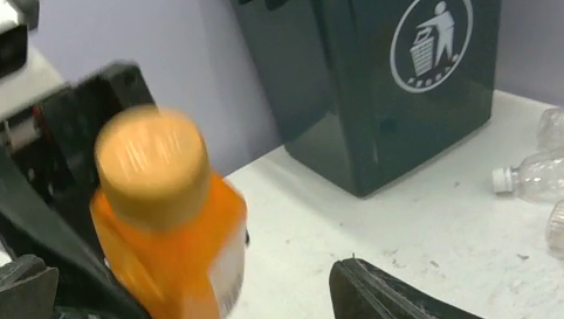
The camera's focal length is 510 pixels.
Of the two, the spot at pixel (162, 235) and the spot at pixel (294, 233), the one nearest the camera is the spot at pixel (162, 235).
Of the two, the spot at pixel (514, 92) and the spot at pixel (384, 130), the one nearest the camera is the spot at pixel (384, 130).
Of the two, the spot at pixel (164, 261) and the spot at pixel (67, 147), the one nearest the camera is the spot at pixel (164, 261).
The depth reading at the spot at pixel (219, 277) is 21 centimeters.
